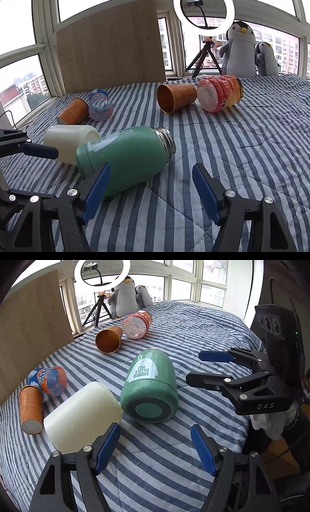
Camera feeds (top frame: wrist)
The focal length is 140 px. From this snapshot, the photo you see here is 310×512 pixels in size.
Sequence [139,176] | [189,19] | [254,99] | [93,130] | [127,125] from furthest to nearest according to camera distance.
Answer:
1. [189,19]
2. [254,99]
3. [127,125]
4. [93,130]
5. [139,176]

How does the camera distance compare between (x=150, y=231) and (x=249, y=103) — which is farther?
(x=249, y=103)

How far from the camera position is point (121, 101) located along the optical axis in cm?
45.9

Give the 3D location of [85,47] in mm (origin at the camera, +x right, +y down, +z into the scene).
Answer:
(-340, -389, 559)

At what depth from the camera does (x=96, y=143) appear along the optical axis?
6.17 inches

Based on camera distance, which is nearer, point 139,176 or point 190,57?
point 139,176

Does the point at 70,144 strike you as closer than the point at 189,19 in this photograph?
Yes

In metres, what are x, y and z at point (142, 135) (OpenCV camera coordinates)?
(-0.015, 0.011, 0.170)

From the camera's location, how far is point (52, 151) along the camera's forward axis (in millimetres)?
160

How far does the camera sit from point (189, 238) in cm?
11.5

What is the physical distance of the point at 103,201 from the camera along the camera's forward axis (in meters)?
0.17

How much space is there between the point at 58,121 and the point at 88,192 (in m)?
0.35

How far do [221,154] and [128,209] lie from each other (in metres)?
0.16

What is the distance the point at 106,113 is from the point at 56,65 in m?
0.66

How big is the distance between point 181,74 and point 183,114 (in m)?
0.40

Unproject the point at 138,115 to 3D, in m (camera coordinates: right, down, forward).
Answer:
(-0.043, -0.028, 0.364)

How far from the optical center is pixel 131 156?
0.15 meters

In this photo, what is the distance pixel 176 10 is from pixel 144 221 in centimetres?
68.9

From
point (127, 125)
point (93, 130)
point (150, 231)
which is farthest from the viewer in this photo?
point (127, 125)

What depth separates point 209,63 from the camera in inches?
25.78

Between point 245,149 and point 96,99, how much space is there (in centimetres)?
35.3

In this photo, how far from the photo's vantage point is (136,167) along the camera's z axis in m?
0.16

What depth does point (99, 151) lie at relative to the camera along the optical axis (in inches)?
5.89
